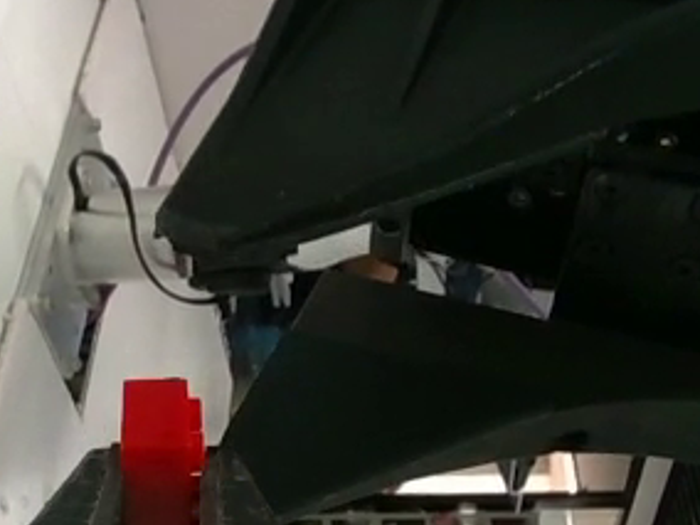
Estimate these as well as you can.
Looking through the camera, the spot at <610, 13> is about 16.5 cm away.
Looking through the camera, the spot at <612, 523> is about 472.7 cm away.
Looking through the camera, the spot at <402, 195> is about 14.0 cm away.
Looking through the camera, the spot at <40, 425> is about 58.0 cm away.
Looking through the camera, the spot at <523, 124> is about 14.5 cm away.
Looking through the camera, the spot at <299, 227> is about 13.4 cm away.
